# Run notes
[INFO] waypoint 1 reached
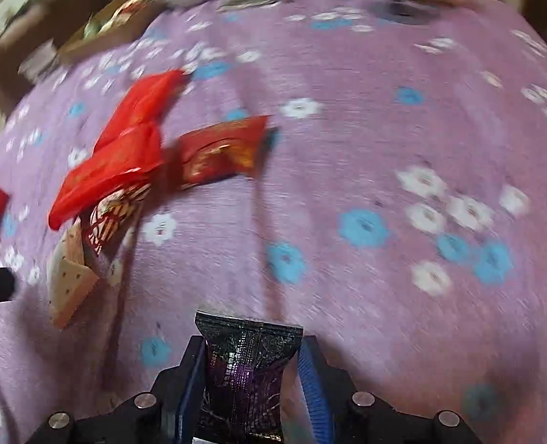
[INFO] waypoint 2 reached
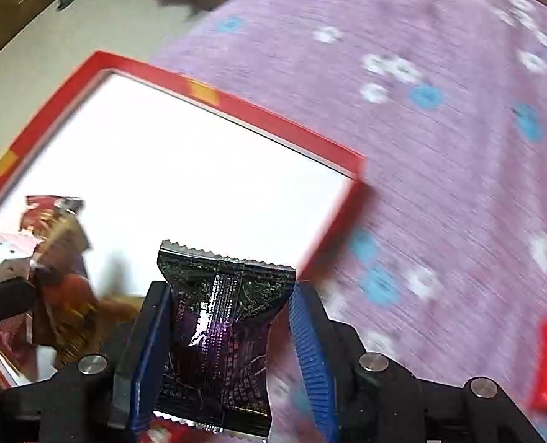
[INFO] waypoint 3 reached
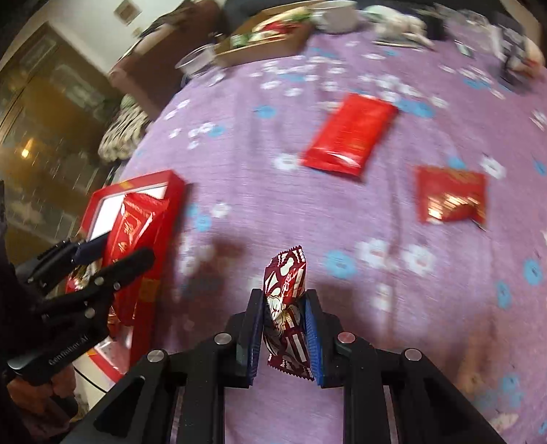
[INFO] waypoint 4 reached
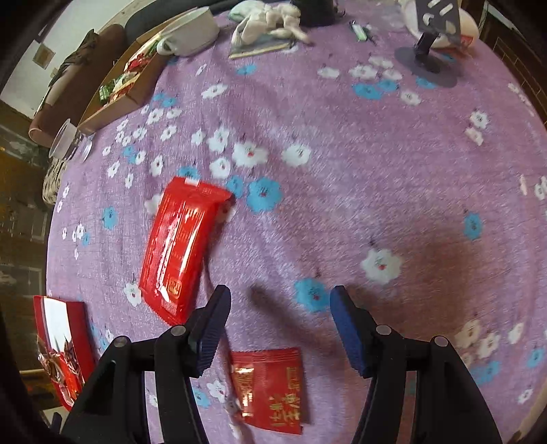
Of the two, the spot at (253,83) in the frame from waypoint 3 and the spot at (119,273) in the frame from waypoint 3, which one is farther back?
spot at (253,83) in the frame from waypoint 3
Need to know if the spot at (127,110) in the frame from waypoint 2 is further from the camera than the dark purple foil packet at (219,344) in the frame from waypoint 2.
Yes.
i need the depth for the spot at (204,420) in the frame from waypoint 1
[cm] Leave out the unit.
10.0
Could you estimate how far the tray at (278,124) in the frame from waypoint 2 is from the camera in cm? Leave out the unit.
24.6
